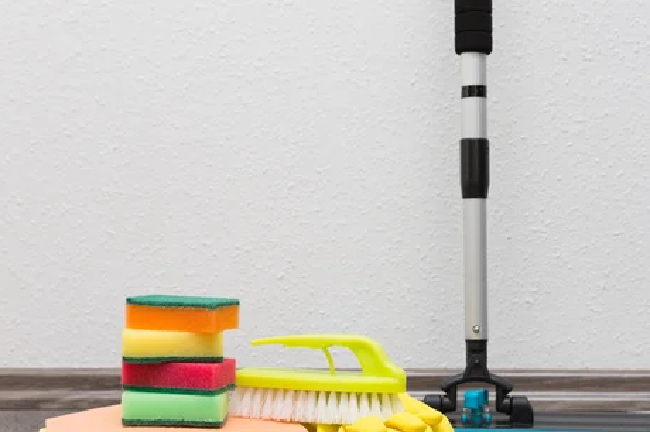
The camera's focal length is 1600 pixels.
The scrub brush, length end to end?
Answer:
Approx. 0.15 metres.
